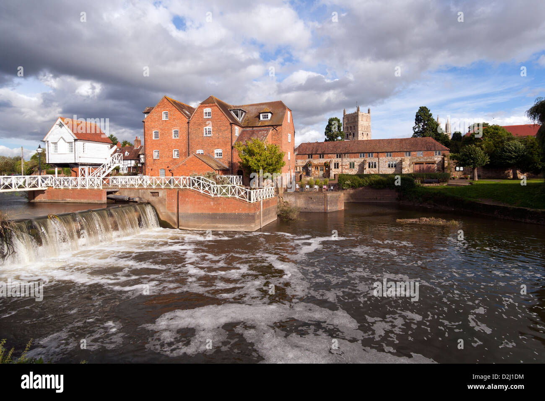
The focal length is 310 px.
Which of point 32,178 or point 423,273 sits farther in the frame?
point 32,178

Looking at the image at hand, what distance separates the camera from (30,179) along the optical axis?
25.6m

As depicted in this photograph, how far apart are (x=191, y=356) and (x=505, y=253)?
17038 millimetres

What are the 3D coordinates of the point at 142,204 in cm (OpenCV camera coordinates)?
(-999, 27, 2388)

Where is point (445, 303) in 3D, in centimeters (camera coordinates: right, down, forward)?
(564, 338, 1016)

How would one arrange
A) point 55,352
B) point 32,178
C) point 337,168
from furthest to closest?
1. point 337,168
2. point 32,178
3. point 55,352

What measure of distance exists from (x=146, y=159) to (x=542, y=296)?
37717 mm

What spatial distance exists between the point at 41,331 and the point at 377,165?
58.1 metres

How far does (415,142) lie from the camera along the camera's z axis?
191ft

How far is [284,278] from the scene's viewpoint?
41.9 feet

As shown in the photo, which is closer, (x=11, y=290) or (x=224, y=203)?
(x=11, y=290)

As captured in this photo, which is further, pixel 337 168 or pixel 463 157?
pixel 337 168

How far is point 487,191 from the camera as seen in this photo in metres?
34.5

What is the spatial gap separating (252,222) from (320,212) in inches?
515

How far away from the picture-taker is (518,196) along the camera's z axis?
30.2m

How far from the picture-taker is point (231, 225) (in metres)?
23.2

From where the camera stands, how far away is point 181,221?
78.4 ft

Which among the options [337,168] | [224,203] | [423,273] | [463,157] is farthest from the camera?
[337,168]

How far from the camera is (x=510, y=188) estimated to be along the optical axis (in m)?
33.3

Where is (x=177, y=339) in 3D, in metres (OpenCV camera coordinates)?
(-2.45, 3.55, 7.98)

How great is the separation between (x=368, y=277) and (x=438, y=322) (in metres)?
4.02

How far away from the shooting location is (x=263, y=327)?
28.3 ft

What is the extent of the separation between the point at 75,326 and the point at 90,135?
36707mm
